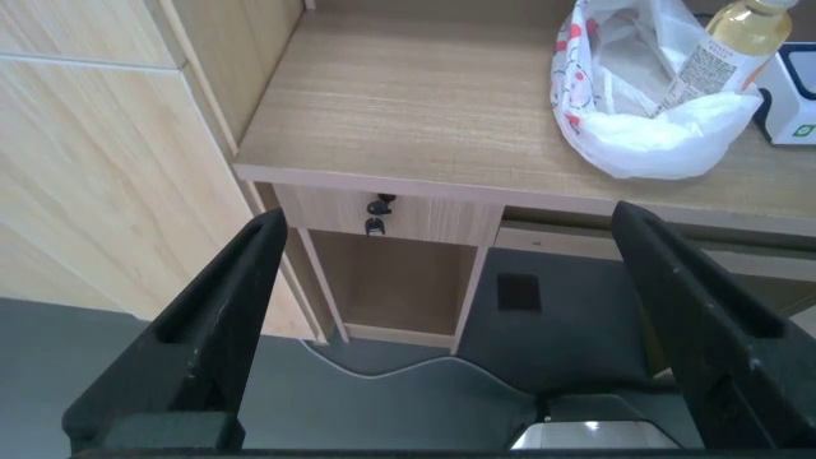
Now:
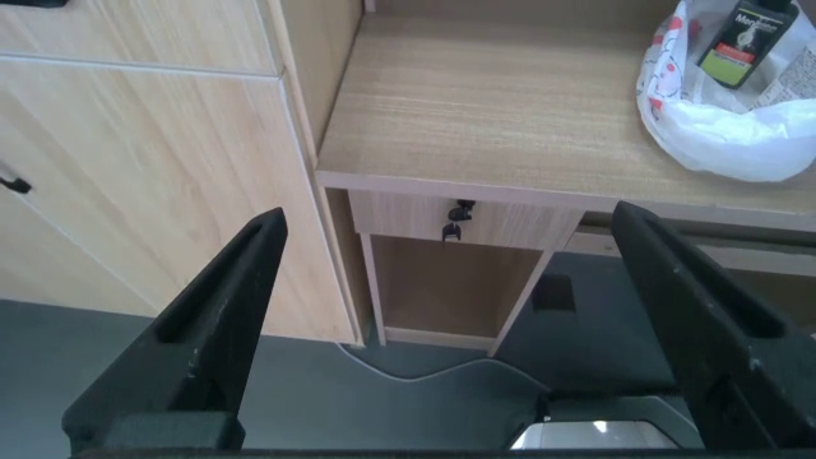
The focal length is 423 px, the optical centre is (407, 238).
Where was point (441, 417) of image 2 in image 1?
[400, 414]
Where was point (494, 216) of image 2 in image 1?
[417, 210]
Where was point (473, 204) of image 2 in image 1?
[394, 198]
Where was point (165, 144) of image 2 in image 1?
[87, 137]
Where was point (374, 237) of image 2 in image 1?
[312, 232]
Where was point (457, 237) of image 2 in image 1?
[381, 231]
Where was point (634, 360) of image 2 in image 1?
[596, 359]
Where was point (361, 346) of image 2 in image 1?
[324, 342]
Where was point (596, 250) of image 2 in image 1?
[525, 245]
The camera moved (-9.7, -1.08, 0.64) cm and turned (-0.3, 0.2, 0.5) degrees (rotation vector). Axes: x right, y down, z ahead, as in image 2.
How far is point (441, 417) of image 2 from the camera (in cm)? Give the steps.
Same point in image 1: (400, 414)
Lens distortion: small
With the camera's turn undone = (400, 414) rotated by (0.3, -0.2, -0.5) degrees = (400, 411)
Shift in x = 400 − 441 = -41 px
Pixels from centre = 400 − 407 = -7 px
Depth = (focal length × move right − pixels from centre × move ahead) / shift = (423 × (-9.7) − (-7) × 0.64) / (-41) = (-4103.1 − (-4.48)) / (-41) = -4098.62 / (-41) = 100.0 cm
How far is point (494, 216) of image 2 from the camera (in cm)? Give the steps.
Same point in image 1: (417, 210)
Lens distortion: small
With the camera's turn undone = (417, 210) rotated by (0.3, -0.2, -0.5) degrees = (415, 208)
Shift in x = 415 − 494 = -79 px
Pixels from centre = 415 − 407 = 8 px
Depth = (focal length × move right − pixels from centre × move ahead) / shift = (423 × (-9.7) − 8 × 0.64) / (-79) = (-4103.1 − 5.12) / (-79) = -4108.22 / (-79) = 52.0 cm
